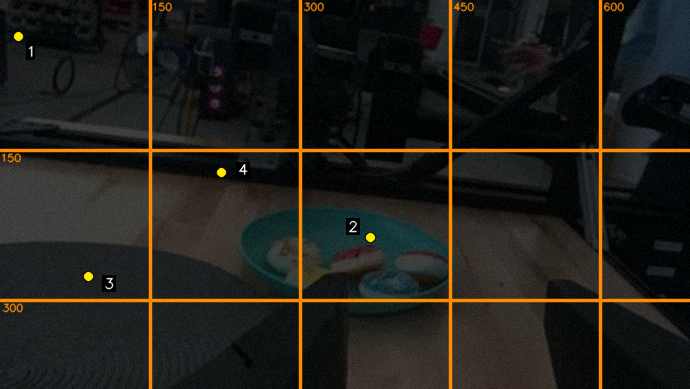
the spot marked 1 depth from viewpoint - 453.3 cm.
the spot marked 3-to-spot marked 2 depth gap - 13.3 cm.
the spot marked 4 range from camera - 73.1 cm.
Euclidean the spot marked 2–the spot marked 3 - 26.4 cm.
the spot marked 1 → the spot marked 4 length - 456.0 cm.
